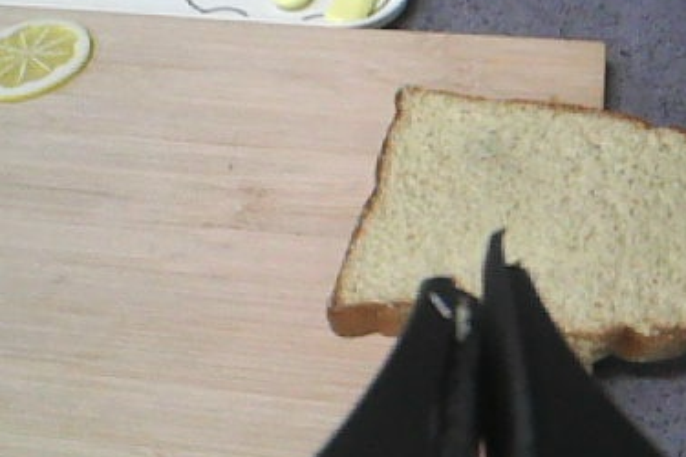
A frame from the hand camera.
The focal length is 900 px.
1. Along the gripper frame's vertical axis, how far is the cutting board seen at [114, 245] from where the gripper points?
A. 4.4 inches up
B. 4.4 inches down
B. 4.4 inches down
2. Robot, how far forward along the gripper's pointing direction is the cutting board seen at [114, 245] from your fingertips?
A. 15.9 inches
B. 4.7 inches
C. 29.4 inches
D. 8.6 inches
D. 8.6 inches
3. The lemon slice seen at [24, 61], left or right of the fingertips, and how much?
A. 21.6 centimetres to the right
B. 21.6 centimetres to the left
B. 21.6 centimetres to the left
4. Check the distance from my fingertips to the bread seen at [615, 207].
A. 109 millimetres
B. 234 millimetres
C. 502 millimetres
B. 234 millimetres
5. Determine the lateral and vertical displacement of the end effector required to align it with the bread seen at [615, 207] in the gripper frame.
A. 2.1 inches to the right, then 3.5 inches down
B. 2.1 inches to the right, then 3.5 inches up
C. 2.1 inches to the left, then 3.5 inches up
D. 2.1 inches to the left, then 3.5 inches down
A. 2.1 inches to the right, then 3.5 inches down
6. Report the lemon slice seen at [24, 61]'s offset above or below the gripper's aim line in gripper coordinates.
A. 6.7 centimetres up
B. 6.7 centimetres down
B. 6.7 centimetres down
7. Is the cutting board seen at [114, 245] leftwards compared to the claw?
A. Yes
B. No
A. Yes
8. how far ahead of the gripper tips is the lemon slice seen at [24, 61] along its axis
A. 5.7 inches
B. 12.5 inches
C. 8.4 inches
B. 12.5 inches
